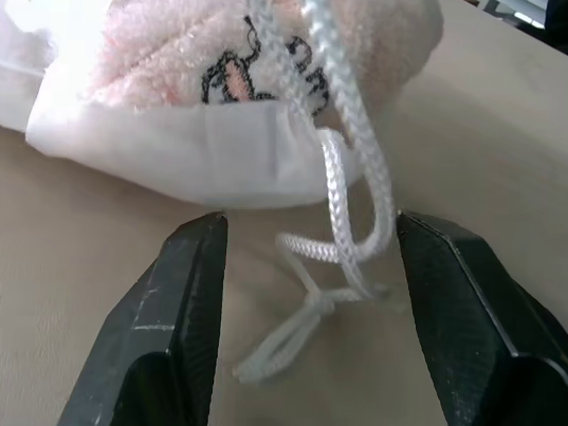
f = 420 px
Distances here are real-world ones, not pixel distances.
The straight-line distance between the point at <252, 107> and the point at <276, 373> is 6.3 cm.
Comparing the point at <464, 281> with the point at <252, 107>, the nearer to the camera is the point at <464, 281>.
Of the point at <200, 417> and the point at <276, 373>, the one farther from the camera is the point at <276, 373>.
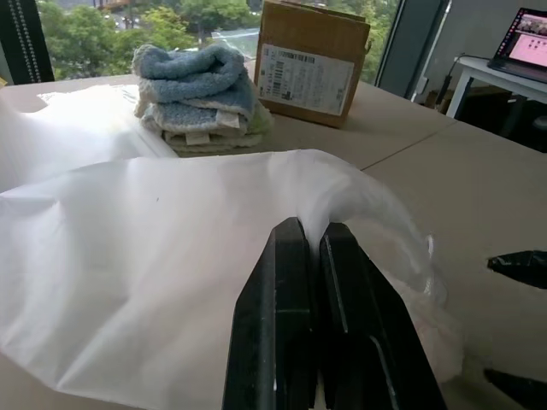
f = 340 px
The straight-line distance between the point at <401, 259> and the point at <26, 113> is 43.0 cm.
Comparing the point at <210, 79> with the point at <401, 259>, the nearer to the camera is the point at <401, 259>.
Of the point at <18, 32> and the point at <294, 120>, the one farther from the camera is the point at <18, 32>.
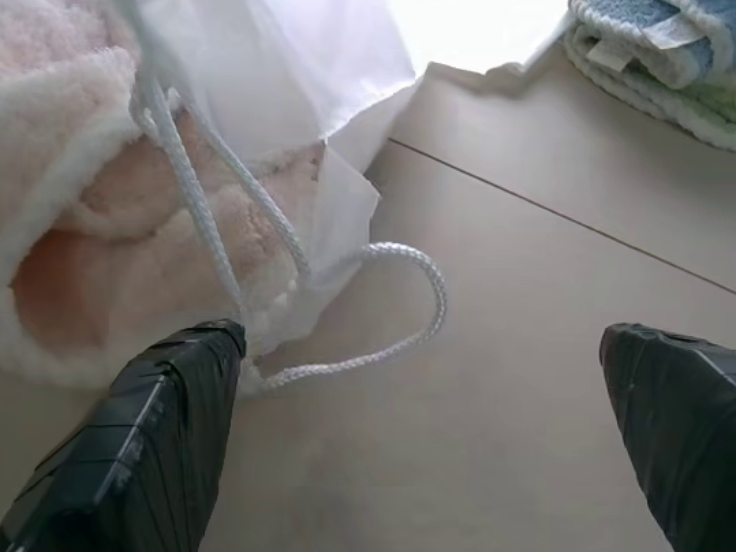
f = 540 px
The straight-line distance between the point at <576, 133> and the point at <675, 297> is 10.4 cm.
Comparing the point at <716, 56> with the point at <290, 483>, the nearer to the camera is the point at <290, 483>.
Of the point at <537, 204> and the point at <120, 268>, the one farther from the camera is the point at <537, 204>.
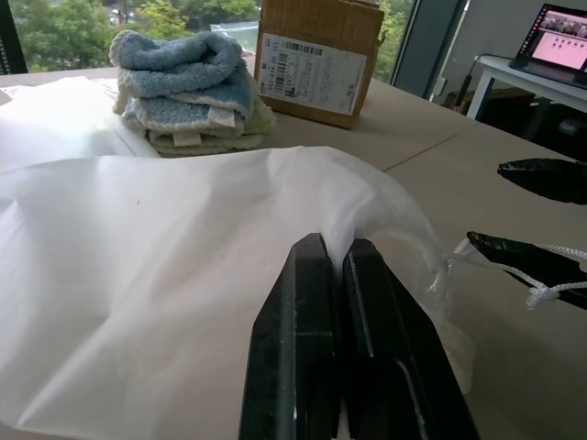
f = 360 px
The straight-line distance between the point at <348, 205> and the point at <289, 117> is 38.6 cm.
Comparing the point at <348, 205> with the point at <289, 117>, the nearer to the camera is the point at <348, 205>.
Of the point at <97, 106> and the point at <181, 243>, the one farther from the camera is the point at <97, 106>.
